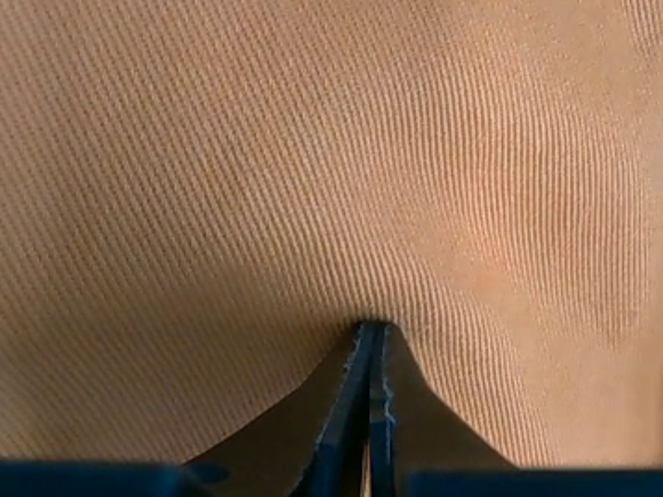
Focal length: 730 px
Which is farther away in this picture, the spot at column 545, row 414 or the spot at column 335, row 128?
spot at column 545, row 414
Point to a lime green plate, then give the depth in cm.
lime green plate not visible
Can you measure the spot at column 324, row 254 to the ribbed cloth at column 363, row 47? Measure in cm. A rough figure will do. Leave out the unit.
4
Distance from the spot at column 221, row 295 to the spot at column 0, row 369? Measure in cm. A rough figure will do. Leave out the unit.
4
